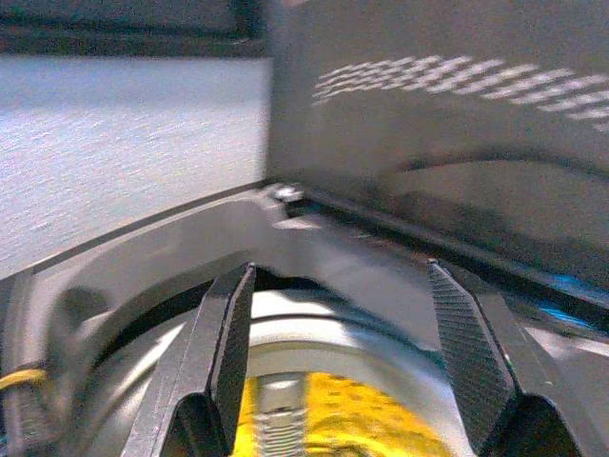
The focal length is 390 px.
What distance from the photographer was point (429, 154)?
0.996 ft

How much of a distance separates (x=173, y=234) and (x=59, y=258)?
3.92 inches

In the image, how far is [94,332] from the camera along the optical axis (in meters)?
0.34

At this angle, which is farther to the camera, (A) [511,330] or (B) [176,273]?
(B) [176,273]

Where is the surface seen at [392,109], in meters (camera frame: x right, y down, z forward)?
(0.072, -0.094, 0.316)

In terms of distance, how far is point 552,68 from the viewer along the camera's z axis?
228 mm

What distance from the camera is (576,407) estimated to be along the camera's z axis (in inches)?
2.51

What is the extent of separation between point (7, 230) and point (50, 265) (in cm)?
16.7

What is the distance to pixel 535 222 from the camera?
26.0 centimetres

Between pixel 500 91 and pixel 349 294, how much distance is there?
21.0 cm

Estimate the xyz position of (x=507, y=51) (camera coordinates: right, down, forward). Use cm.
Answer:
(12.8, -10.9, 24.3)

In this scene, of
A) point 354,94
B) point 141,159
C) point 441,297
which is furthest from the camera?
point 141,159

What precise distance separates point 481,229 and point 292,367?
296 mm

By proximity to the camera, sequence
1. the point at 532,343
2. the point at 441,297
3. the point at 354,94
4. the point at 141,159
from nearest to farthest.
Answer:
the point at 532,343 < the point at 441,297 < the point at 354,94 < the point at 141,159

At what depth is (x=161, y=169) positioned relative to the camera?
1.787 ft

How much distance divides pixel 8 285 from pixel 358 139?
12.41 inches

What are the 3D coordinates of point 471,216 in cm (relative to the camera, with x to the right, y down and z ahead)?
(12.7, -0.6, 29.3)

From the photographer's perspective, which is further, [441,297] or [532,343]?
[441,297]

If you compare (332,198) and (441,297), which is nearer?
(441,297)

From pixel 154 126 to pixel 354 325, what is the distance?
36.7cm

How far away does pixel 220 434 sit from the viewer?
7.5 cm

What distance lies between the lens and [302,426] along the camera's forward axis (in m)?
0.53

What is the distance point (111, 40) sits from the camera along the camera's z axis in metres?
0.45
